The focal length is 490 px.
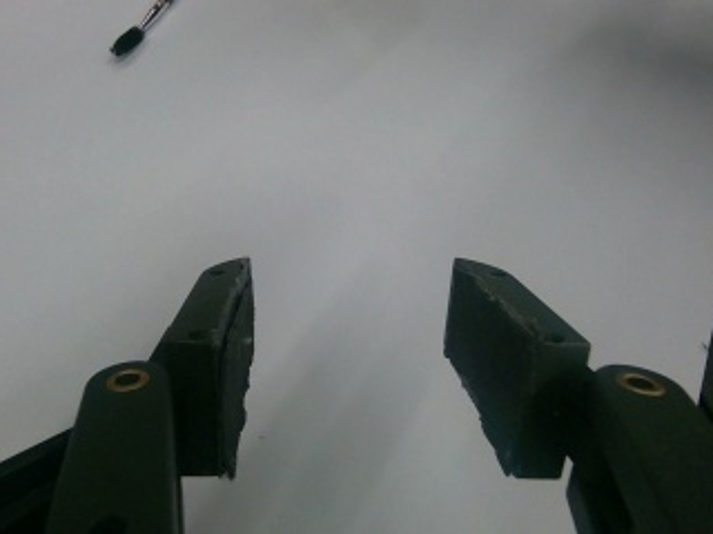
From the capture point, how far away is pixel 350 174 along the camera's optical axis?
0.731 feet

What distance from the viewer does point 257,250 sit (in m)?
0.192

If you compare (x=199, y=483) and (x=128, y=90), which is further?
(x=128, y=90)

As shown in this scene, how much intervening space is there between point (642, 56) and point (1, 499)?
383 mm

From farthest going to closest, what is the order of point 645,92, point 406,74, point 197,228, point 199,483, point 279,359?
point 645,92 → point 406,74 → point 197,228 → point 279,359 → point 199,483

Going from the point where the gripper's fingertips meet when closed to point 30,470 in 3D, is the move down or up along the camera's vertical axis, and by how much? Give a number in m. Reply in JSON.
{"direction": "down", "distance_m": 0.020}

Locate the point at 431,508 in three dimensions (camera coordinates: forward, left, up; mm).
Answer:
(155, -23, -76)

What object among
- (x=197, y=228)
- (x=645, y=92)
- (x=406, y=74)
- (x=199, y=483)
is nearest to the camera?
(x=199, y=483)

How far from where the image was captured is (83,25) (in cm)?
24.3

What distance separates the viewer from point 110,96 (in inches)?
8.67

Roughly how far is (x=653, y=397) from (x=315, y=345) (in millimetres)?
121

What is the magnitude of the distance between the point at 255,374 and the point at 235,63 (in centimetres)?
16.9

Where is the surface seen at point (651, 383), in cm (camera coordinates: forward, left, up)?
(7.0, -4.0, -1.6)

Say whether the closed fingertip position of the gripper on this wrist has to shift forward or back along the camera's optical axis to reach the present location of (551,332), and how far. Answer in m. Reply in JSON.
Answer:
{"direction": "back", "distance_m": 0.037}

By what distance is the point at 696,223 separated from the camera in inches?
9.81

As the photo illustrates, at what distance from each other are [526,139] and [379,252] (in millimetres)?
114

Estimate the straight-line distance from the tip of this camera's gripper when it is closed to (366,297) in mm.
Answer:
77

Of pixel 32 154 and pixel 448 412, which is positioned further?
pixel 32 154

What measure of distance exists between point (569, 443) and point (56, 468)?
7.5 cm

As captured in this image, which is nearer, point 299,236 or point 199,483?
point 199,483

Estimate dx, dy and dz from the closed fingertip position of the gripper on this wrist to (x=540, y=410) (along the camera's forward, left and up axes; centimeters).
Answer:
(-3.7, -2.9, -1.4)

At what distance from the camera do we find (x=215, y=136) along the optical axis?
0.219 meters

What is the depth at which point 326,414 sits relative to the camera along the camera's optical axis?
6.43 inches

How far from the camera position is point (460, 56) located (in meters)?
0.287

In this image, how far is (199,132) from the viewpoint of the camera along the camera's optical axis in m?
0.219

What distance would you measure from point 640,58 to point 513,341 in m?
0.317

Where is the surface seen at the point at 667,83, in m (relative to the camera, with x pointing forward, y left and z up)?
(0.310, -0.187, 0.111)
